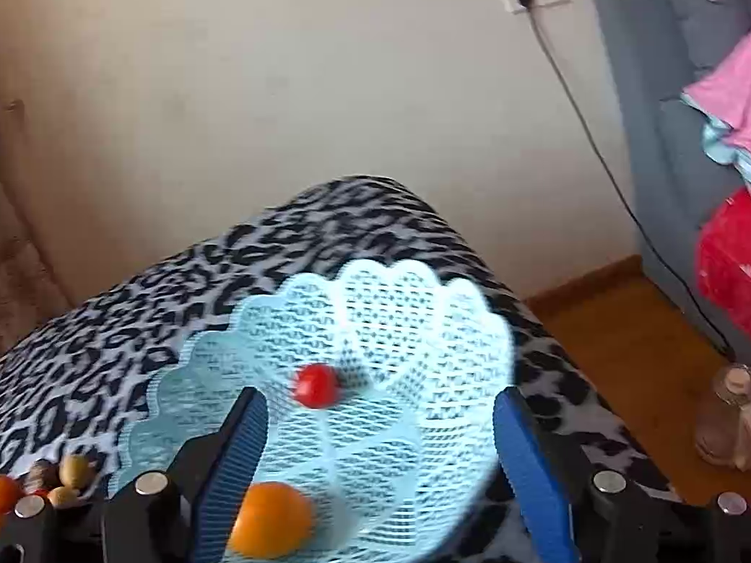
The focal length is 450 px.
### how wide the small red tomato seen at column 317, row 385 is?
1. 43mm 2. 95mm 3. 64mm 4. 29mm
4

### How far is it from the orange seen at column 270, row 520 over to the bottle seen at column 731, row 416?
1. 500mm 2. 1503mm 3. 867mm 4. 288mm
3

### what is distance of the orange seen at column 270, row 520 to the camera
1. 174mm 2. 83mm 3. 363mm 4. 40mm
1

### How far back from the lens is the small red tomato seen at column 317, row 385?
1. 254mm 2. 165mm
1

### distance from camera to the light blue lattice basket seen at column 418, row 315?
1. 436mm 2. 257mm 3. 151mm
2

